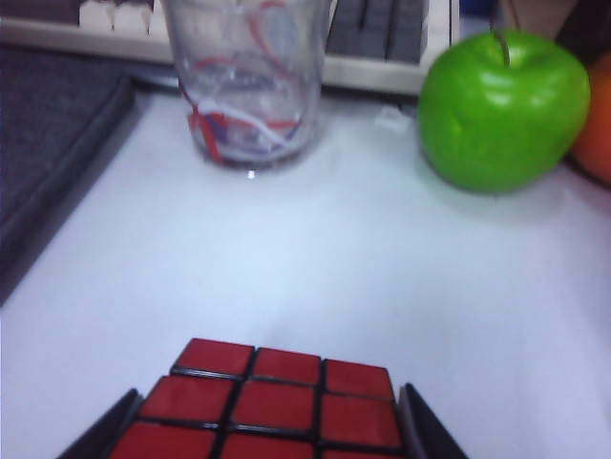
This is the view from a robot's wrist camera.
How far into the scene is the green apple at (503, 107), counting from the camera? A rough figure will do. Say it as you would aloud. twenty centimetres
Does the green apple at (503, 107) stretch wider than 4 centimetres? yes
